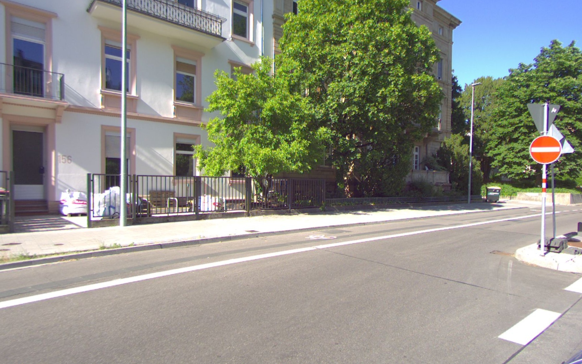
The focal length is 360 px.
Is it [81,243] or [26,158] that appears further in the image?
[26,158]

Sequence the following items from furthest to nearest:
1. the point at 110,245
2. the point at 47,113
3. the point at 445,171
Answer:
the point at 445,171 > the point at 47,113 > the point at 110,245

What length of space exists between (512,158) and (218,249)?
36561 millimetres

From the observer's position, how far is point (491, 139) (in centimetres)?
3935

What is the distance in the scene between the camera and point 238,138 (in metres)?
15.6

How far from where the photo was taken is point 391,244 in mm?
9115

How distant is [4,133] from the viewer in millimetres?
12718

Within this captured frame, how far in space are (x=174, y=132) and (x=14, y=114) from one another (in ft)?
19.9

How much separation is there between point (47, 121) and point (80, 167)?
200 cm

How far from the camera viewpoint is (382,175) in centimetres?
2061

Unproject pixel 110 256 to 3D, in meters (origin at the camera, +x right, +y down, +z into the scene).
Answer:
(-3.59, 1.43, 7.00)

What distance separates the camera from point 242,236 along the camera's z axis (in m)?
9.91

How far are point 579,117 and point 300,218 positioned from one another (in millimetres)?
34207

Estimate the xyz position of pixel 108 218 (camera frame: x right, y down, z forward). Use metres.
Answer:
(-5.57, 1.06, 10.83)

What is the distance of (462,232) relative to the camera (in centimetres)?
1180

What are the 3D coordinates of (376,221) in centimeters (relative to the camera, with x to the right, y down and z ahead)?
(337, 149, 1413)

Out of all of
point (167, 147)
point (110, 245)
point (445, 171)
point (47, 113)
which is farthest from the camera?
point (445, 171)

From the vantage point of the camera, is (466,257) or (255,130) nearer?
(466,257)

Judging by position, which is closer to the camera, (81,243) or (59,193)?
(81,243)

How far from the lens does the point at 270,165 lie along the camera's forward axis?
14.2 meters

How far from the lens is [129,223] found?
11.1 meters

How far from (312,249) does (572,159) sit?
34773 mm

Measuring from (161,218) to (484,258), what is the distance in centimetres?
940
